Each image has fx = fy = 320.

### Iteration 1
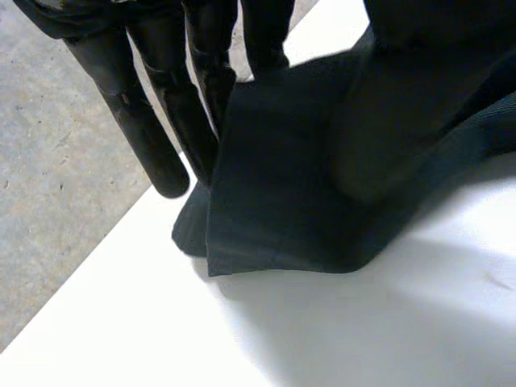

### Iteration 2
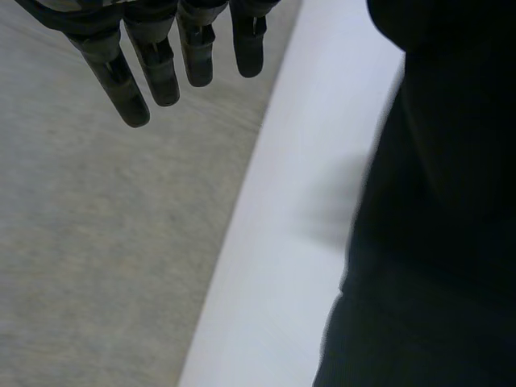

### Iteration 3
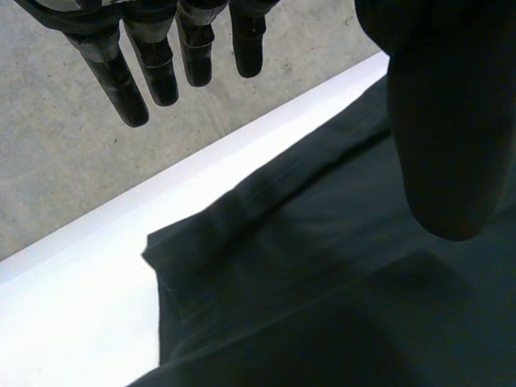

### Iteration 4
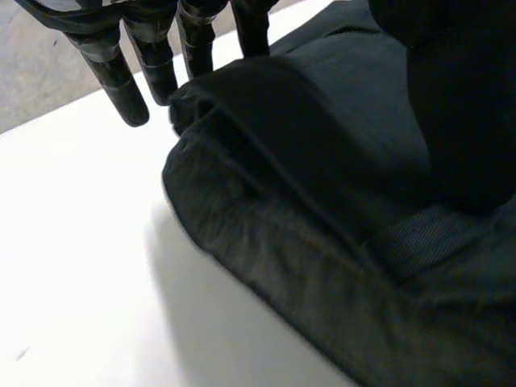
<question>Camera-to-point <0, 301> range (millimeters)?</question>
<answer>182</answer>
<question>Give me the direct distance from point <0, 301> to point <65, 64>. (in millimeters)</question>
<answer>555</answer>
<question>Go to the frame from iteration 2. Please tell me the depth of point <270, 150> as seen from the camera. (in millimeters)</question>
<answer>533</answer>
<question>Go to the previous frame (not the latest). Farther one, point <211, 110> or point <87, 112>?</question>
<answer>point <211, 110></answer>
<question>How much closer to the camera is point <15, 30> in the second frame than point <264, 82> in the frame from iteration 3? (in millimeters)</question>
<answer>270</answer>
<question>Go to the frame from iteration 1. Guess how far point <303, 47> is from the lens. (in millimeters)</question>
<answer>544</answer>
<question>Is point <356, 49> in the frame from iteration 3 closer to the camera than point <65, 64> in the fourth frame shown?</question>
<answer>no</answer>
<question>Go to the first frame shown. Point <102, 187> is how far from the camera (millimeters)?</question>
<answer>510</answer>
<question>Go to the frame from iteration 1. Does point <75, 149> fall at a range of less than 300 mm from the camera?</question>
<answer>no</answer>
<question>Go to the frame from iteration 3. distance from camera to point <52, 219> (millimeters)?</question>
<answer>631</answer>
